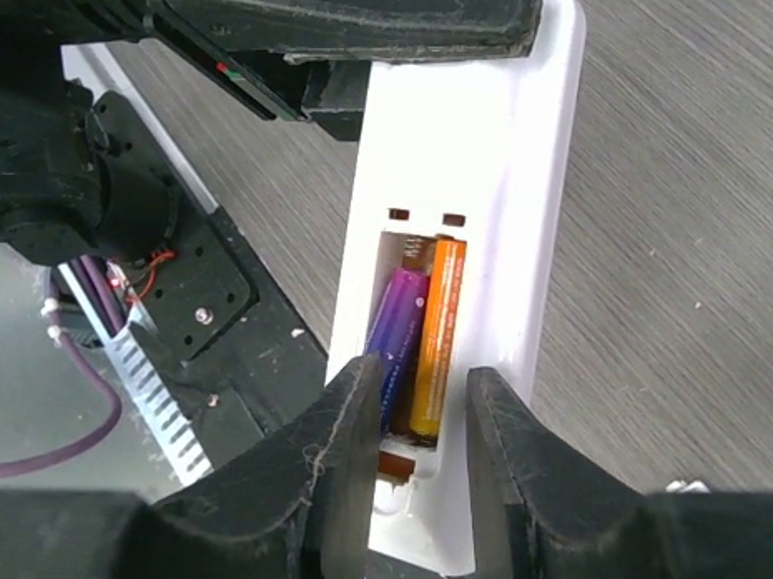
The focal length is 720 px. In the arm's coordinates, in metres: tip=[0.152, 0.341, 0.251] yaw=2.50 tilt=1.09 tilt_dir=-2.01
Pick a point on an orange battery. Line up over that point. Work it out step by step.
Orange battery: at (448, 273)
Where the gripper would land: (431, 379)
Offset right in the image ≈ 0.004 m
Offset up in the image ≈ 0.023 m
Image right, in the arm's axes = (cos(yaw), sin(yaw)) = (cos(2.50), sin(2.50)) = (-0.801, 0.598)
Image up, in the arm's axes = (-sin(yaw), cos(yaw)) = (-0.598, -0.801)
Move = offset right × image right + offset up × image up = 0.004 × (-0.801, 0.598) + 0.023 × (-0.598, -0.801) = (-0.017, -0.016) m
Target = tip + move = (0.152, 0.341) + (-0.017, -0.016) = (0.135, 0.325) m
Length of the move = √((-0.017)² + (-0.016)²) = 0.023 m
Already lined up (within 0.02 m)? 0.023 ≥ 0.02, so no
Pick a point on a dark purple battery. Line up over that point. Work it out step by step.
Dark purple battery: at (393, 340)
Where the gripper would land: (431, 379)
Offset right in the image ≈ -0.007 m
Offset up in the image ≈ 0.009 m
Image right, in the arm's axes = (cos(yaw), sin(yaw)) = (cos(2.50), sin(2.50)) = (-0.801, 0.598)
Image up, in the arm's axes = (-sin(yaw), cos(yaw)) = (-0.598, -0.801)
Move = offset right × image right + offset up × image up = -0.007 × (-0.801, 0.598) + 0.009 × (-0.598, -0.801) = (0.000, -0.011) m
Target = tip + move = (0.152, 0.341) + (0.000, -0.011) = (0.152, 0.330) m
Length of the move = √(0.000² + (-0.011)²) = 0.011 m
Already lined up (within 0.02 m)? 0.011 < 0.02, so yes
